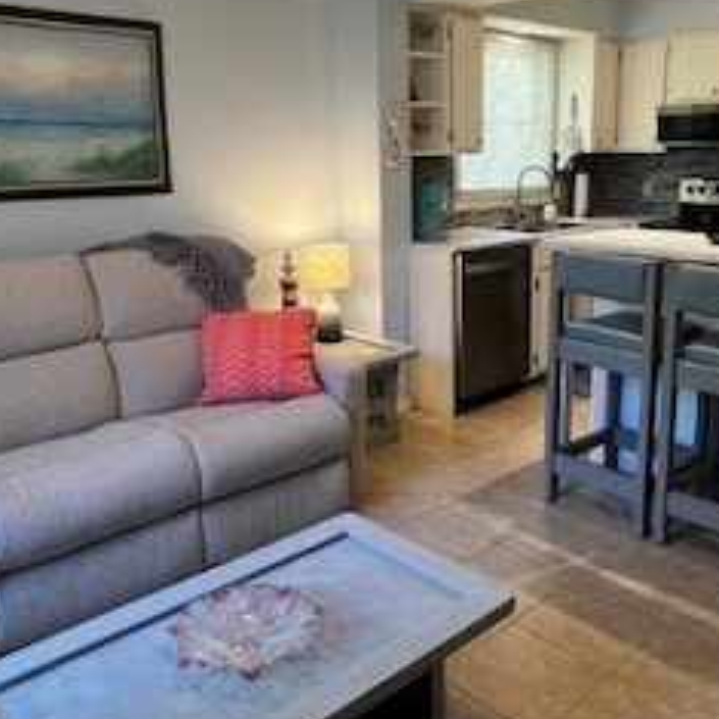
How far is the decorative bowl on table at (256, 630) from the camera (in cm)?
160.4
